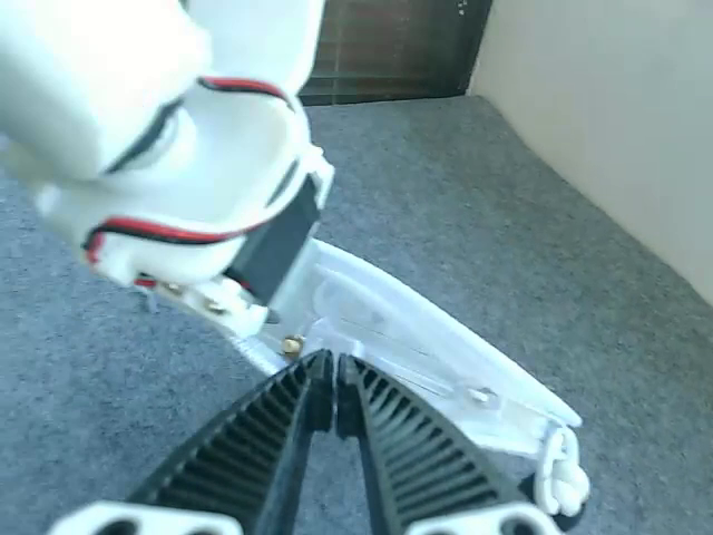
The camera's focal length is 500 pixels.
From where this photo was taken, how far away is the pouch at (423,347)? Around 15.7 cm
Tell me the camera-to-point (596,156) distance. Around 56.0 cm
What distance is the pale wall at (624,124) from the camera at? Around 52.3 cm
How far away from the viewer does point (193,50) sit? Around 8.2 cm
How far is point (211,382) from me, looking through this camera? Around 33.1 cm
